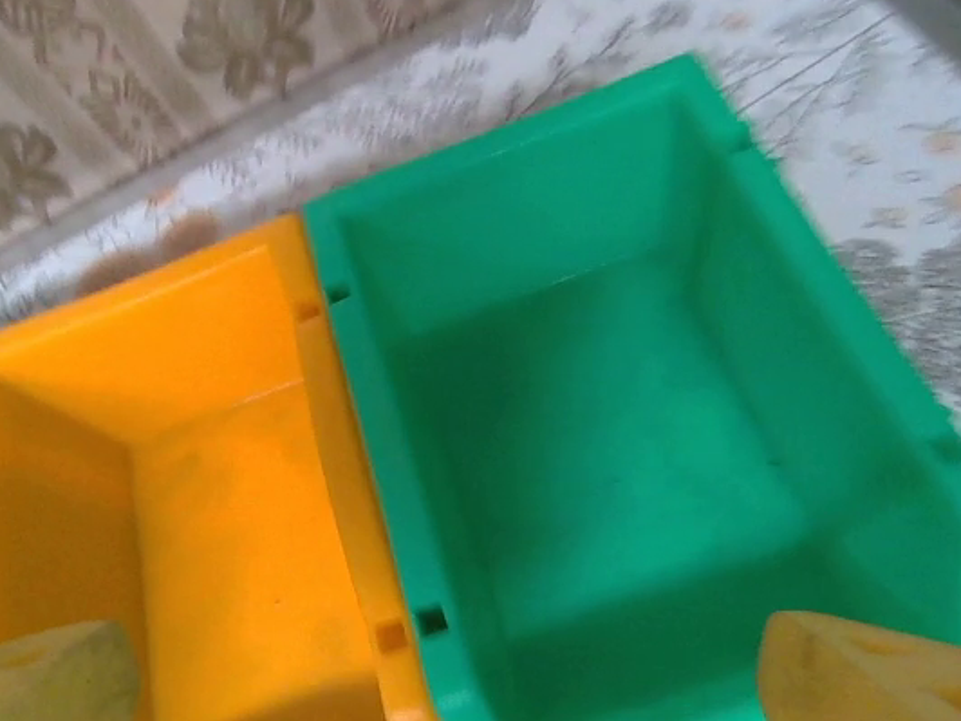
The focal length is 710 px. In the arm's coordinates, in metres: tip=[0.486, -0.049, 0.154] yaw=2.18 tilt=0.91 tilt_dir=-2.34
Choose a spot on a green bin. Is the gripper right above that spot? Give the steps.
Green bin: pixel (615, 472)
Going straight down, the gripper lands at: (553, 686)
Offset right in the picture ≈ 0.025 m
Offset up in the picture ≈ 0.064 m
Picture right, in the arm's axes = (cos(yaw), sin(yaw)) = (cos(2.18), sin(2.18)) = (-0.572, 0.820)
Picture up, in the arm's axes = (-sin(yaw), cos(yaw)) = (-0.820, -0.572)
Move = offset right × picture right + offset up × picture up = 0.025 × (-0.572, 0.820) + 0.064 × (-0.820, -0.572) = (-0.067, -0.016) m
New position = tip + move = (0.486, -0.049) + (-0.067, -0.016) = (0.419, -0.065) m
Length of the move = √((-0.067)² + (-0.016)²) = 0.069 m
Lined up (within 0.02 m)? 0.069 ≥ 0.02, so no
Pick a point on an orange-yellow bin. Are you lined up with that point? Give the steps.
Orange-yellow bin: pixel (199, 544)
Going straight down, the gripper lands at: (553, 686)
Offset right in the picture ≈ -0.123 m
Offset up in the picture ≈ 0.051 m
Picture right, in the arm's axes = (cos(yaw), sin(yaw)) = (cos(2.18), sin(2.18)) = (-0.572, 0.820)
Picture up, in the arm's axes = (-sin(yaw), cos(yaw)) = (-0.820, -0.572)
Move = offset right × picture right + offset up × picture up = -0.123 × (-0.572, 0.820) + 0.051 × (-0.820, -0.572) = (0.029, -0.130) m
New position = tip + move = (0.486, -0.049) + (0.029, -0.130) = (0.515, -0.179) m
Length of the move = √(0.029² + (-0.130)²) = 0.133 m
Lined up (within 0.02 m)? 0.133 ≥ 0.02, so no
